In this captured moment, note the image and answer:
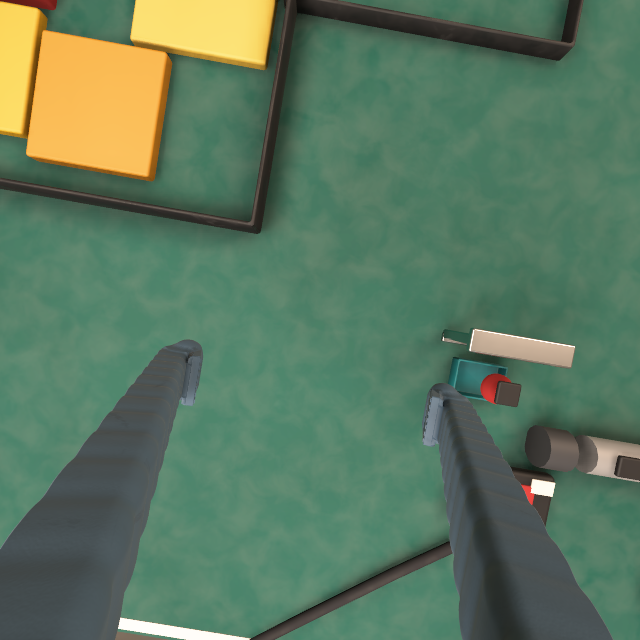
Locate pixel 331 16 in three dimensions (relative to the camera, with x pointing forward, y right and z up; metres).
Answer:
(0.503, 0.017, 0.445)

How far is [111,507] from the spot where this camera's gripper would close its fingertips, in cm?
22.3

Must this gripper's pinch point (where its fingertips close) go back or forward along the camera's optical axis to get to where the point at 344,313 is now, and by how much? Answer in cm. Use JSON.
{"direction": "forward", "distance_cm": 22.9}

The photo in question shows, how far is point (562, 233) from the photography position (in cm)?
52.3

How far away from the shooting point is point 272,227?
0.520 m

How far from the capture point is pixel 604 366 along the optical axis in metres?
0.532

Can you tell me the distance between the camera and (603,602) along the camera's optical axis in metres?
0.547

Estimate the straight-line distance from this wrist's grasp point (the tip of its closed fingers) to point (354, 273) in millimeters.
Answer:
267

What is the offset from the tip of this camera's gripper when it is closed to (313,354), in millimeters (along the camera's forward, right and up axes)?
(231, -4, 6)

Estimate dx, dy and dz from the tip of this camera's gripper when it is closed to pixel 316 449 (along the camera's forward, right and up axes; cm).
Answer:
(23.7, 0.0, -14.3)

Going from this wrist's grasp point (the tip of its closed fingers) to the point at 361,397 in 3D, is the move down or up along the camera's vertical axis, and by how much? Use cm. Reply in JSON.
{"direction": "down", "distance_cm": 6.1}

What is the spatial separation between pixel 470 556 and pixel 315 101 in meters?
0.574

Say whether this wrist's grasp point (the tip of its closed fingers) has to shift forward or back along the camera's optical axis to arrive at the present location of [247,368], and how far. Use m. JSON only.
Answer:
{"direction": "forward", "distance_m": 0.231}

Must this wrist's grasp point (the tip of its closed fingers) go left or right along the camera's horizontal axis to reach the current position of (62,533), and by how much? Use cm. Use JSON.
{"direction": "left", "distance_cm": 4.6}

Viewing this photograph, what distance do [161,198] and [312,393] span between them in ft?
1.228

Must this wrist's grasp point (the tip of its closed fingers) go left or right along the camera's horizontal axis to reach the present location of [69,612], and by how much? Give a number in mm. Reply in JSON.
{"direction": "left", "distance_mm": 34}

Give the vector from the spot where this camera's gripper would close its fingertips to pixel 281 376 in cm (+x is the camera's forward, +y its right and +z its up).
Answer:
(23.2, -5.4, -2.8)

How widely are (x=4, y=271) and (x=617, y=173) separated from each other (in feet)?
3.087

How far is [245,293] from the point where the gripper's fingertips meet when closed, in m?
0.270

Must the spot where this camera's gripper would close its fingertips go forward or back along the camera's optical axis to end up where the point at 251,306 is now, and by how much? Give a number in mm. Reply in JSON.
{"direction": "forward", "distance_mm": 227}
